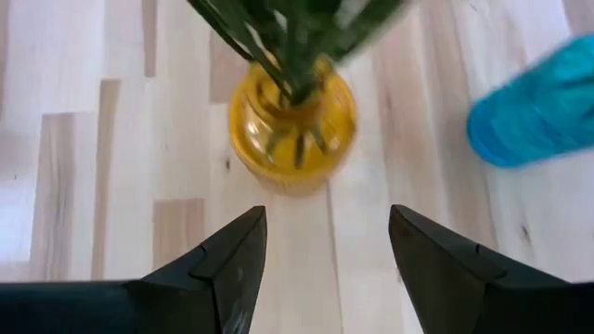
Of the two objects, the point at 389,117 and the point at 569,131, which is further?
the point at 389,117

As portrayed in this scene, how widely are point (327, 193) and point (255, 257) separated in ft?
0.47

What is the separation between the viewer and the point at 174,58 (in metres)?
0.24

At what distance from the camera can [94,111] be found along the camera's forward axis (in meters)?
0.23

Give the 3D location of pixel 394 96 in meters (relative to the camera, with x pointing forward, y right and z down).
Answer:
(0.241, 0.075, -0.059)

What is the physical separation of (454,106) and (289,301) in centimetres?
19.8

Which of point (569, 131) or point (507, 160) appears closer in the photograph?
point (569, 131)

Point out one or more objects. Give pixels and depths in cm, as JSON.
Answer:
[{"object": "blue vase", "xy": [533, 117], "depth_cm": 17.9}]

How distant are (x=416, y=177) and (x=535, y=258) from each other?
105 mm

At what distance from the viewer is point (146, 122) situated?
234mm

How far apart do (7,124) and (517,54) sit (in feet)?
1.36

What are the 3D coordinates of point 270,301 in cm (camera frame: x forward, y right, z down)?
(21.3, -2.2, 9.4)

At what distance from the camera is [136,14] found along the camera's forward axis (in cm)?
25.0

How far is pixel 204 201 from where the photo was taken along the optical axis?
8.81 inches

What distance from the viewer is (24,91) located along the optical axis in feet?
0.77

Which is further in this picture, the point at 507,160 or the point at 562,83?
the point at 507,160

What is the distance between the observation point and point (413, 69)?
0.804 feet

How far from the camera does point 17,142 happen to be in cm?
22.9
